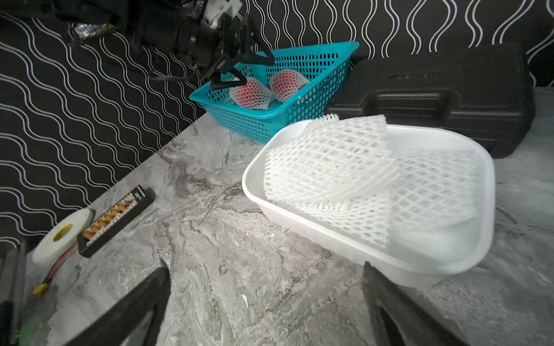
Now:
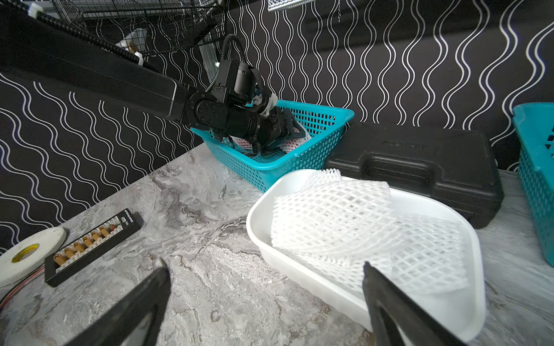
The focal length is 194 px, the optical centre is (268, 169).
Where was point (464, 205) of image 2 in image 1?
[484, 132]
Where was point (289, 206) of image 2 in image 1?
[280, 156]
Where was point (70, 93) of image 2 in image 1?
[64, 79]
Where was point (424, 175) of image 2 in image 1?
[438, 106]
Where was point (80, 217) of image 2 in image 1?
[102, 198]
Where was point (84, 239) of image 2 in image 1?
[105, 216]
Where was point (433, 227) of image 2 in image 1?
[440, 159]
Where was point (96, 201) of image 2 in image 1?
[115, 182]
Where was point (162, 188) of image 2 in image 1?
[169, 163]
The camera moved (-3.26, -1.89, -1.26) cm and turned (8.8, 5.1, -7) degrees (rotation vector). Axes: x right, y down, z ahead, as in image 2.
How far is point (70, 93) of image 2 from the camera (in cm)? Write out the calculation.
Match in image 1: (64, 79)
Lens distortion: small, but non-square pixels can throw off triangulation
Depth by eye ≈ 46.3 cm
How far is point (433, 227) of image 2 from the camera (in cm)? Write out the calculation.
Match in image 1: (440, 159)
Lens distortion: small
With the camera's turn undone = (440, 159) rotated by (-8.8, -5.1, 7) degrees = (411, 207)
Shift in x = 411 − 433 = -22 px
Pixels from centre = 411 − 268 = 143 px
Depth = (focal length × move right − pixels from centre × move ahead) / shift = (194 × (-3.26) − 143 × (-1.26)) / (-22) = (-632.44 − (-180.18)) / (-22) = -452.26 / (-22) = 20.6 cm
